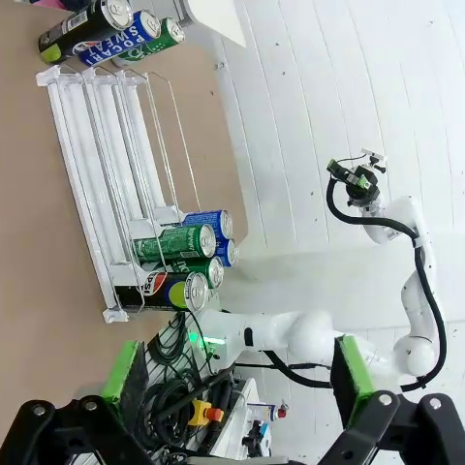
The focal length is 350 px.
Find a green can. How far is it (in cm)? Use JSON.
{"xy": [184, 241], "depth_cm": 51.6}
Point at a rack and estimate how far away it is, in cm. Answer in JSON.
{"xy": [96, 104], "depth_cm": 51.9}
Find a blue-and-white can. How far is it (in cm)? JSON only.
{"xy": [219, 218], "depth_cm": 57.5}
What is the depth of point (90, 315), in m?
0.495
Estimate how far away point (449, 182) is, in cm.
147.5
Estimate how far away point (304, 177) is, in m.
1.837
